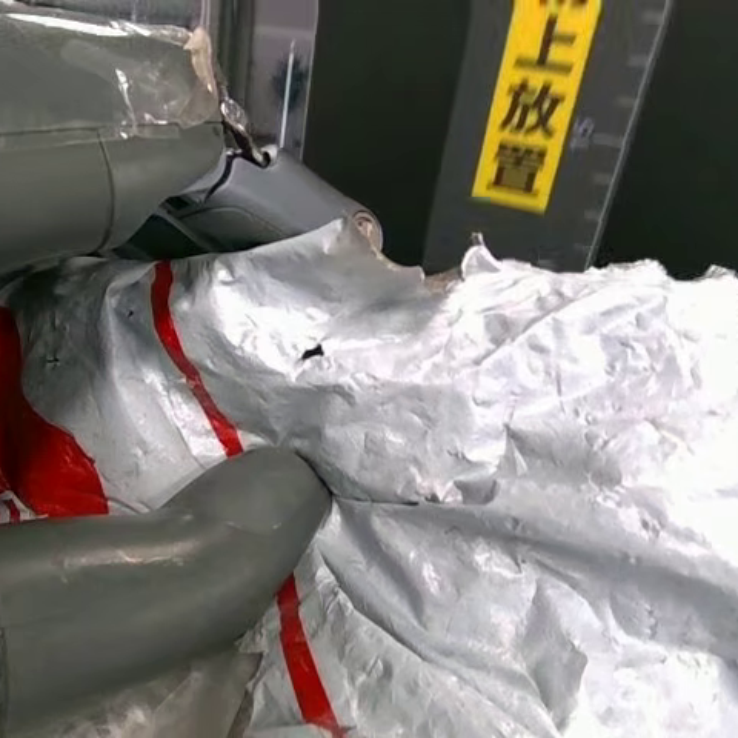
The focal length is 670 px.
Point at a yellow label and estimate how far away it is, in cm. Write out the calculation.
Position in the image: (534, 103)
Opposite edges: (496, 90), (574, 108)
Apparent span = √((574 − 496)² + (108 − 90)²) = 80 px
Real span ≈ 2.1 cm
Depth = focal length × real span ÷ apparent span = 670 × 2.1 ÷ 80 = 17.6 cm
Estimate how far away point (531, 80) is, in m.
0.178
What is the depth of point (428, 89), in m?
0.191
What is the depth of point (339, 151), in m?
0.210
